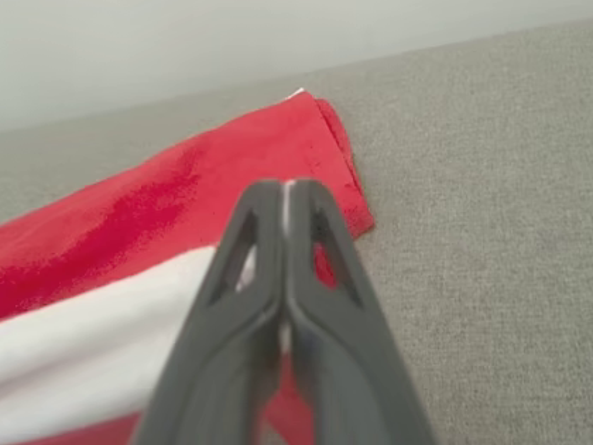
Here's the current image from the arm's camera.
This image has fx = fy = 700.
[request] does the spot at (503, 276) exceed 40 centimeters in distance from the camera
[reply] No.
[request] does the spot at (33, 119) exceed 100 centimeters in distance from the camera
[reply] No.
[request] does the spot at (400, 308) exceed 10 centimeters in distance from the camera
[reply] Yes.
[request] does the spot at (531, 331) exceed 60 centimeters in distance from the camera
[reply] No.
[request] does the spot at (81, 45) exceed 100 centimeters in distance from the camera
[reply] No.
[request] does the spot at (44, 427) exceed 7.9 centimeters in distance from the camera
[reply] Yes.
